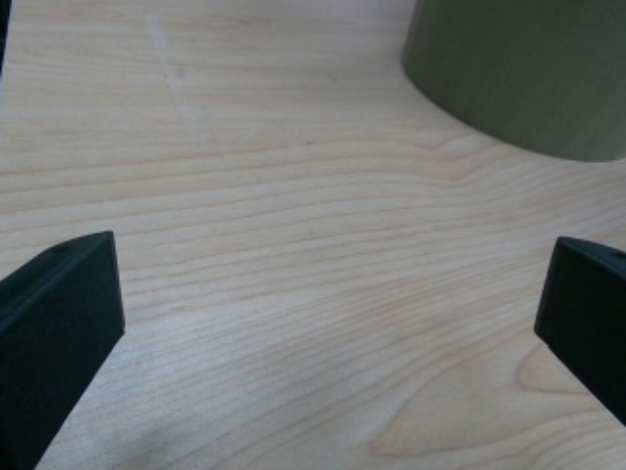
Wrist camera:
From the camera, how far is the spot at pixel (30, 433)?
a. 0.032 metres
b. 0.059 metres
Answer: b
Next: the spot at pixel (441, 75) or the bucket near (560, 73), which is closer to the camera?
a. the spot at pixel (441, 75)
b. the bucket near (560, 73)
Answer: b
Give me the range from the camera to the spot at pixel (100, 222).
a. 0.087 metres
b. 0.149 metres
Answer: b
closer one? the spot at pixel (529, 65) / the spot at pixel (110, 124)
a. the spot at pixel (110, 124)
b. the spot at pixel (529, 65)
Answer: a
